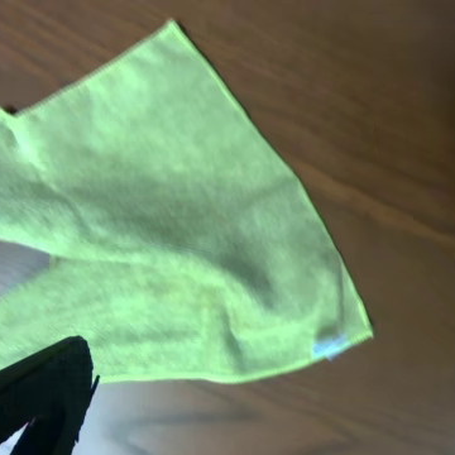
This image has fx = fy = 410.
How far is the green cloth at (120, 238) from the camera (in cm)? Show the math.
Real size ~ 23.8 cm
Opposite edges: (49, 98), (191, 377)
Size in pixels = sqrt((191 - 49)**2 + (377 - 98)**2) = 313 px
Distance = focal length * real size / size in pixels = 410 * 23.8 / 313 = 31.2 cm
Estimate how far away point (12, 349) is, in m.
0.30
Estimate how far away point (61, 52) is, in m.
0.31
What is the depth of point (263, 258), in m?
0.33
